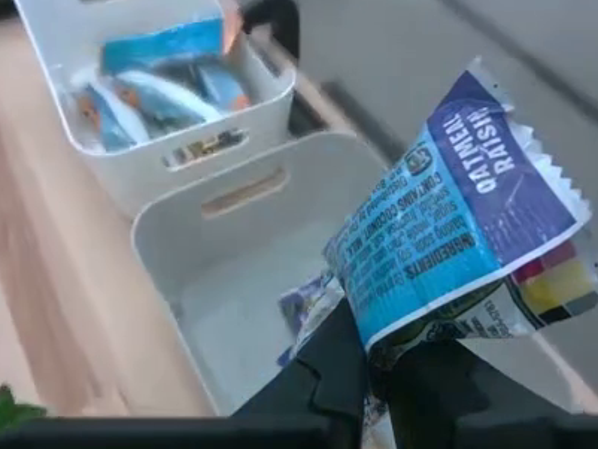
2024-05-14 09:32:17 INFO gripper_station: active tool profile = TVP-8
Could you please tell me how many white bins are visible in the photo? Two white bins
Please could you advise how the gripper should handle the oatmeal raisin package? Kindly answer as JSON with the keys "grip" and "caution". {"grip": "hold it gently but securely", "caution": "avoid squeezing hard, as that could crush the contents or tear the wrapper"}
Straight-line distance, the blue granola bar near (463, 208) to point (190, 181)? 275 millimetres
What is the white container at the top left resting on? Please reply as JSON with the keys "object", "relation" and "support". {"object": "white container at the top left", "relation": "on", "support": "light wood-coloured surface"}
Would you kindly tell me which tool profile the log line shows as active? The active tool profile is TVP-8.
